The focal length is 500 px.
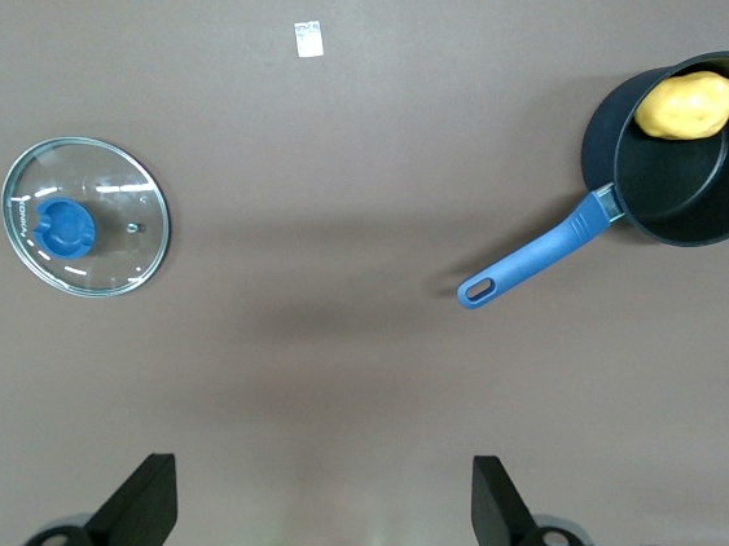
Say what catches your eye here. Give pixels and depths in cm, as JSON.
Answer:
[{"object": "lid", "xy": [108, 251], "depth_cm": 53.0}, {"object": "small white tag", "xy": [310, 40], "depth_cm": 48.5}]

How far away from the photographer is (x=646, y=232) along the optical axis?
1.534 feet

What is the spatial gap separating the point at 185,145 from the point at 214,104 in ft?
0.168

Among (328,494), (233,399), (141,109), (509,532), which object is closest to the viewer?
(509,532)

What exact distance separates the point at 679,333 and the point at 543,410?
0.181 metres

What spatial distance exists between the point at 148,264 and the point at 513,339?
0.416 m

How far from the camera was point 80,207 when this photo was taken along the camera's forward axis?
468 millimetres

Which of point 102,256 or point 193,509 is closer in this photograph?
point 102,256

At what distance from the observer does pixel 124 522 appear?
11.5 centimetres

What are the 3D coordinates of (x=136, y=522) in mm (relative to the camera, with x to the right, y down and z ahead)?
(-56, 61, 122)

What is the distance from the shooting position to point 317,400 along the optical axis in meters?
0.594

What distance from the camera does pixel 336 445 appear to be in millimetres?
613

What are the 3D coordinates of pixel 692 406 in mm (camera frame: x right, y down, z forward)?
(401, 164, 614)

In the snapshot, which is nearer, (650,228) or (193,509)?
(650,228)

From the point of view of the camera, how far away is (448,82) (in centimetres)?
50.0

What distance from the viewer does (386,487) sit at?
63.2 cm

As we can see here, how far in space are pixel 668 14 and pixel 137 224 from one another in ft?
1.880

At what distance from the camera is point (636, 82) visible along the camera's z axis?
18.81 inches
